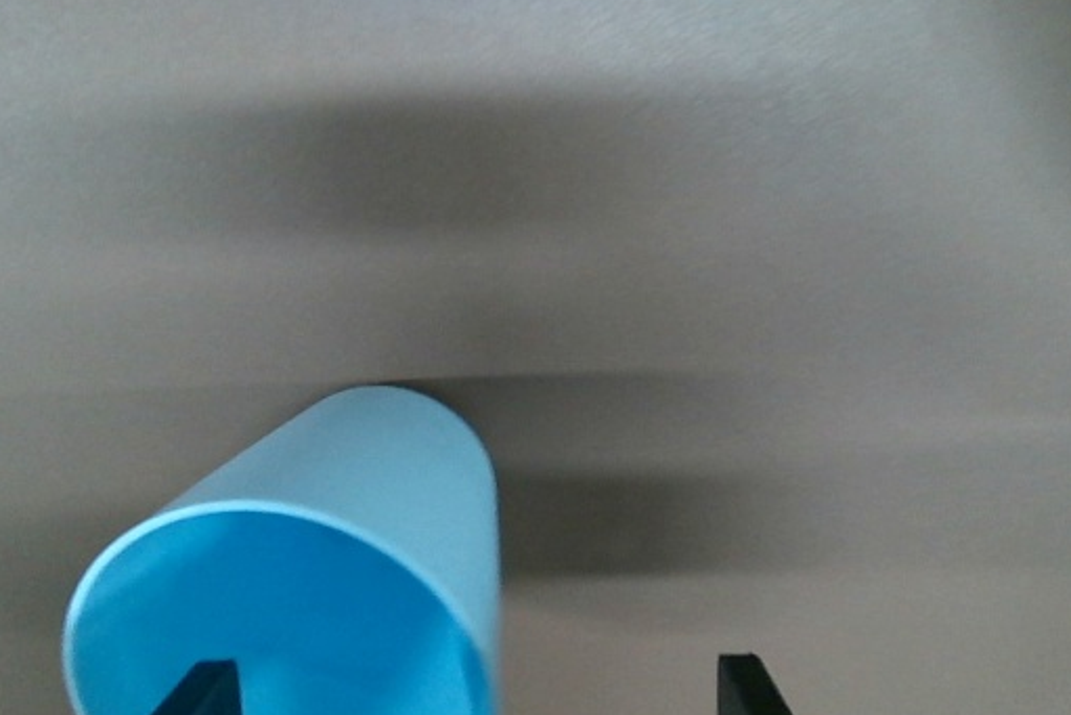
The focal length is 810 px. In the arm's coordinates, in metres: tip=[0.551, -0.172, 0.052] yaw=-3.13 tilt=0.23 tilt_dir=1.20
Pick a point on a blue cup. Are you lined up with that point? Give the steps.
Blue cup: at (328, 562)
Where the gripper would land: (482, 667)
Error right in the picture ≈ -0.048 m
Error up in the picture ≈ -0.006 m, ignoring height (the point only appears above the landing spot because of the viewpoint)
Picture right, in the arm's axes = (cos(yaw), sin(yaw)) = (cos(-3.13), sin(-3.13)) = (-1.000, -0.012)
Picture up, in the arm's axes = (-sin(yaw), cos(yaw)) = (0.012, -1.000)
Move = error right × picture right + error up × picture up = -0.048 × (-1.000, -0.012) + (-0.006) × (0.012, -1.000) = (0.048, 0.007) m
New position = tip + move = (0.551, -0.172) + (0.048, 0.007) = (0.599, -0.165) m
Distance to move = √(0.048² + 0.007²) = 0.049 m
Lined up (within 0.02 m)? 0.049 ≥ 0.02, so no
